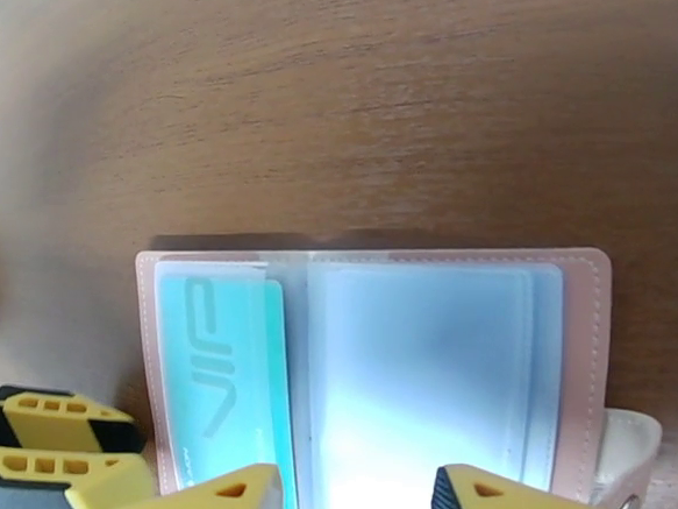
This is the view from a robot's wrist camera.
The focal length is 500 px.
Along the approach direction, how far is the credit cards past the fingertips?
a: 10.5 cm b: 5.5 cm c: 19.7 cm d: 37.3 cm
b
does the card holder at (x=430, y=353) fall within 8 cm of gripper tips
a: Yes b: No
a
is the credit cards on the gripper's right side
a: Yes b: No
b
